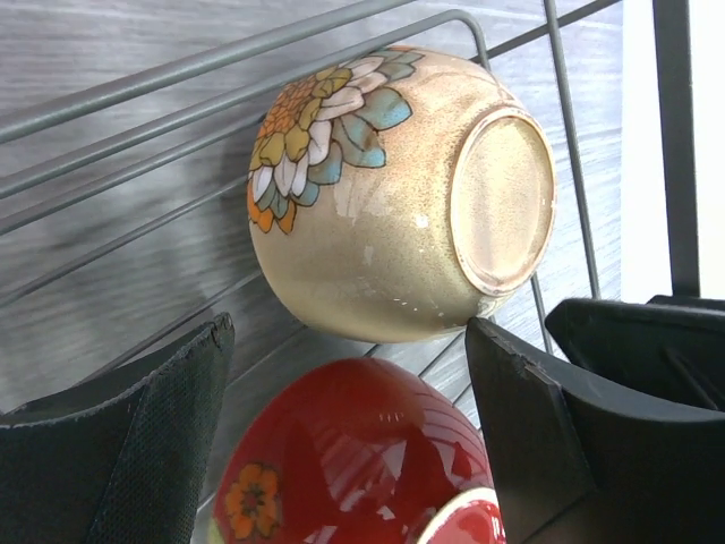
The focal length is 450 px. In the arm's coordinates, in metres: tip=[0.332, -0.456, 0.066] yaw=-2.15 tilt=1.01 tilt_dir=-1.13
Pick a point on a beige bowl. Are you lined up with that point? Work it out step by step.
Beige bowl: pixel (401, 192)
Going straight down, the gripper lands at: (353, 328)
Error right in the picture ≈ -0.009 m (measured in the arm's xy plane; from this camera angle, the point appears right of the landing spot)
Error up in the picture ≈ 0.042 m
Picture right, in the arm's axes = (cos(yaw), sin(yaw)) = (cos(-2.15), sin(-2.15)) = (-0.547, -0.837)
Picture up, in the arm's axes = (-sin(yaw), cos(yaw)) = (0.837, -0.547)
Move = error right * picture right + error up * picture up = -0.009 * (-0.547, -0.837) + 0.042 * (0.837, -0.547) = (0.040, -0.015) m
Target = tip + move = (0.332, -0.456) + (0.040, -0.015) = (0.372, -0.471) m
Length of the move = sqrt(0.040^2 + (-0.015)^2) = 0.043 m
Lined up (within 0.02 m)? 0.043 >= 0.02, so no
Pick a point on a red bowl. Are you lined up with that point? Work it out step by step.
Red bowl: pixel (360, 456)
Going straight down, the gripper lands at: (353, 328)
Error right in the picture ≈ -0.006 m
Error up in the picture ≈ -0.039 m
Picture right, in the arm's axes = (cos(yaw), sin(yaw)) = (cos(-2.15), sin(-2.15)) = (-0.547, -0.837)
Picture up, in the arm's axes = (-sin(yaw), cos(yaw)) = (0.837, -0.547)
Move = error right * picture right + error up * picture up = -0.006 * (-0.547, -0.837) + (-0.039) * (0.837, -0.547) = (-0.029, 0.026) m
Target = tip + move = (0.332, -0.456) + (-0.029, 0.026) = (0.303, -0.430) m
Length of the move = sqrt((-0.029)^2 + 0.026^2) = 0.039 m
Lined up (within 0.02 m)? 0.039 >= 0.02, so no
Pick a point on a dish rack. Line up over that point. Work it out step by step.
Dish rack: pixel (34, 119)
Going straight down, the gripper lands at: (353, 328)
Error right in the picture ≈ -0.082 m
Error up in the picture ≈ 0.065 m
Picture right, in the arm's axes = (cos(yaw), sin(yaw)) = (cos(-2.15), sin(-2.15)) = (-0.547, -0.837)
Picture up, in the arm's axes = (-sin(yaw), cos(yaw)) = (0.837, -0.547)
Move = error right * picture right + error up * picture up = -0.082 * (-0.547, -0.837) + 0.065 * (0.837, -0.547) = (0.099, 0.033) m
Target = tip + move = (0.332, -0.456) + (0.099, 0.033) = (0.431, -0.423) m
Length of the move = sqrt(0.099^2 + 0.033^2) = 0.104 m
Lined up before moving (within 0.02 m)? 0.104 >= 0.02, so no
